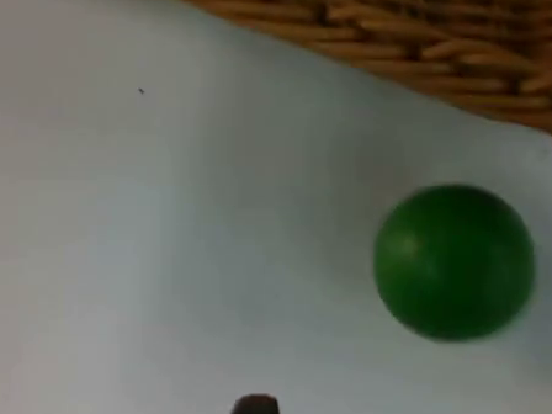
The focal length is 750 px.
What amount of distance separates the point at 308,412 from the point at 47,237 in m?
0.10

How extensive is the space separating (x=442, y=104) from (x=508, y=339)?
0.248 ft

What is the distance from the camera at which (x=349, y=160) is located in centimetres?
23.4

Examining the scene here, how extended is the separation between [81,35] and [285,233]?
9.0 centimetres

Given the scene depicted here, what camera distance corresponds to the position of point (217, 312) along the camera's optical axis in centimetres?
22.7

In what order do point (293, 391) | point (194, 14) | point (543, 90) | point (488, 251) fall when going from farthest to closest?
point (194, 14) > point (293, 391) > point (488, 251) > point (543, 90)

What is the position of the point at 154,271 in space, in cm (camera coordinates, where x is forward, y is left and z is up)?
(23.0, 3.7, -2.0)

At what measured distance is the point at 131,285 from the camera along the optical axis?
23.0 cm

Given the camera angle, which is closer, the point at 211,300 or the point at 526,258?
the point at 526,258

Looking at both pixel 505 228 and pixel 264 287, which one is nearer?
pixel 505 228

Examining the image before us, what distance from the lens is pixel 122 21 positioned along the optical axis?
244mm

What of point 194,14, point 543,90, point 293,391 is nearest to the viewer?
point 543,90

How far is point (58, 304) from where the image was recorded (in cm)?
23.0

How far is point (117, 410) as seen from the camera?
0.732ft

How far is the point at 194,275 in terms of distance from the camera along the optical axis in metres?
0.23

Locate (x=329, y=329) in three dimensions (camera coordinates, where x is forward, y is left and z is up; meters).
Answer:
(0.225, -0.016, -0.037)

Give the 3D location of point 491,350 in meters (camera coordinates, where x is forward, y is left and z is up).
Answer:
(0.222, -0.065, -0.043)

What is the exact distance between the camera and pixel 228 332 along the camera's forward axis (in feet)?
0.74

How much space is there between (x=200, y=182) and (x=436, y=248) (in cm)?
7.9

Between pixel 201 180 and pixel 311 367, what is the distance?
0.219 ft

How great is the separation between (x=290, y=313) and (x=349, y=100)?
0.227 feet

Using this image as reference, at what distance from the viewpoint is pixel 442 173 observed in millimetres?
232

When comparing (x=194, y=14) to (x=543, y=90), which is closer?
(x=543, y=90)
